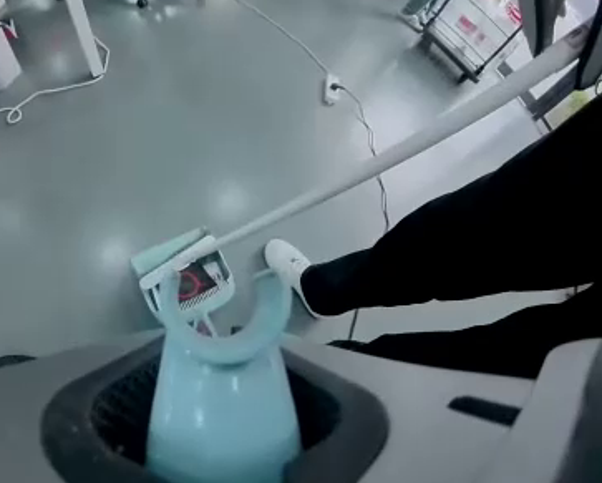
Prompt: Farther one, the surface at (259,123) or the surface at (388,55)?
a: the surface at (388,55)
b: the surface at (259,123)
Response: a: the surface at (388,55)

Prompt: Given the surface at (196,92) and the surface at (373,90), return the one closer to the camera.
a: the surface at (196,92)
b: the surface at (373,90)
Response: a: the surface at (196,92)

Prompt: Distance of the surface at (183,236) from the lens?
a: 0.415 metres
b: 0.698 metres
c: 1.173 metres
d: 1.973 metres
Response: b: 0.698 metres

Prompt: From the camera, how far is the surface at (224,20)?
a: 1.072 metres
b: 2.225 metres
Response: a: 1.072 metres

